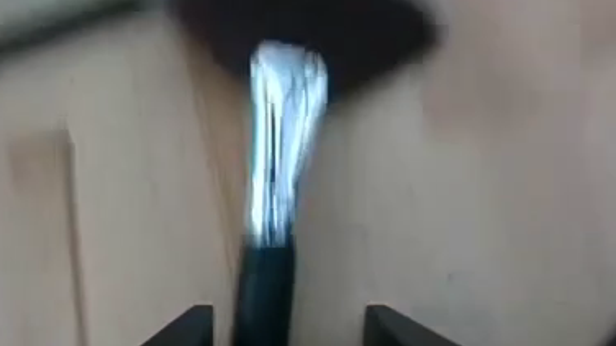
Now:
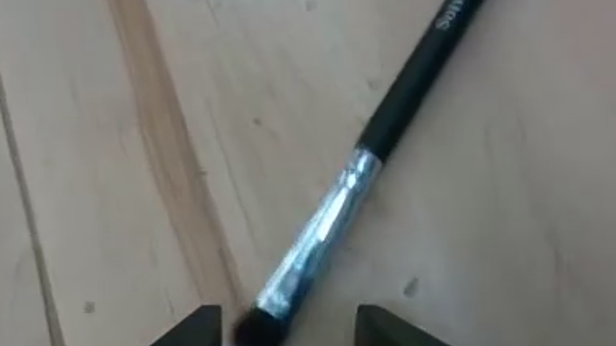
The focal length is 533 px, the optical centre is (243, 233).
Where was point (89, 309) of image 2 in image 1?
out of view
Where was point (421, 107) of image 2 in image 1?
out of view
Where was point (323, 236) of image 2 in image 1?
out of view
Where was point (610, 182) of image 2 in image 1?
out of view
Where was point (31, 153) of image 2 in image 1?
out of view
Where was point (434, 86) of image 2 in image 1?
out of view
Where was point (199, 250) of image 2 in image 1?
out of view
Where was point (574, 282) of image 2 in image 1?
out of view
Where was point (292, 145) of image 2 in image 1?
out of view
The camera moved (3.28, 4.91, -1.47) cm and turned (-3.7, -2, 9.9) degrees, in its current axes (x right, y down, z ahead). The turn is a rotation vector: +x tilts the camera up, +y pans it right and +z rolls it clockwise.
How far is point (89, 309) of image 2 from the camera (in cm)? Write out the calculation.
In image 1: out of view, so can't triangulate
Estimated depth ~ 12.3 cm
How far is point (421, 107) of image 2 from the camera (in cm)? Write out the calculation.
In image 1: out of view, so can't triangulate
Estimated depth ~ 12.1 cm
